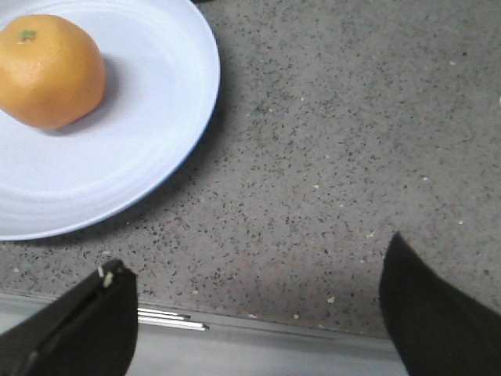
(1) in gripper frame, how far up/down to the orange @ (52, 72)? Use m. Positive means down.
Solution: -0.049
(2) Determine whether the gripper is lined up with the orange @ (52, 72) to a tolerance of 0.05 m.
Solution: No.
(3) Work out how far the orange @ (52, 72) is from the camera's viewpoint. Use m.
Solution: 0.227
